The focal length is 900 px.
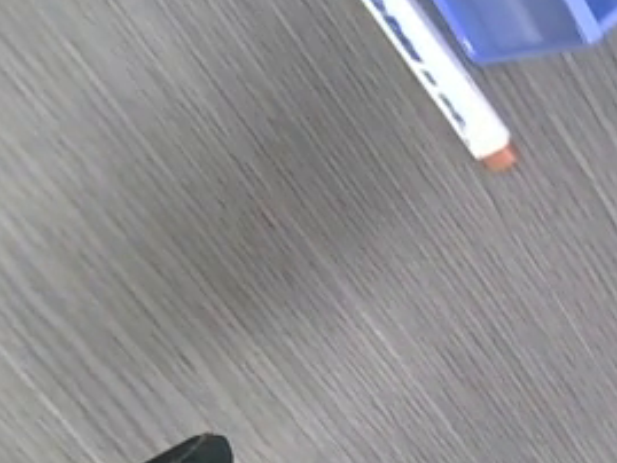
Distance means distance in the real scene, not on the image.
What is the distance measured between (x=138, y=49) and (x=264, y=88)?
0.03 m

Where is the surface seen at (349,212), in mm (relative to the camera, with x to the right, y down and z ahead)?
(13, -5, 270)

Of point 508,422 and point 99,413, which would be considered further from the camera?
point 508,422

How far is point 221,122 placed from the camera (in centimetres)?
26.3

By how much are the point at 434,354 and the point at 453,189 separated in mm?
52

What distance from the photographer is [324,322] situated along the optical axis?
10.70 inches

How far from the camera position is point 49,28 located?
10.02 inches

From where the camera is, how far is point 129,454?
0.27m

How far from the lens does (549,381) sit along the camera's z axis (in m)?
0.28

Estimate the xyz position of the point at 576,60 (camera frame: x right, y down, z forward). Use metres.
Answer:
(0.084, -0.054, 0.278)

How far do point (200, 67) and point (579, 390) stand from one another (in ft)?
0.51

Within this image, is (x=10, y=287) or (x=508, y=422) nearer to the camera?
(x=10, y=287)

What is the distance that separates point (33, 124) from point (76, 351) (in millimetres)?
61

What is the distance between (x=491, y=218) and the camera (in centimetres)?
27.8

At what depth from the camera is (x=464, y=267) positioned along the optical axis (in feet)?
0.91

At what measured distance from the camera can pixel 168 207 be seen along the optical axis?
0.861 ft

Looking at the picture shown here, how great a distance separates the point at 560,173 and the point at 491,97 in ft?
0.11

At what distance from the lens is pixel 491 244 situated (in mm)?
279

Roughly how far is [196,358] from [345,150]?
0.07 m

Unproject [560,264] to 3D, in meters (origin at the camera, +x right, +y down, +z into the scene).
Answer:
(0.081, 0.010, 0.283)
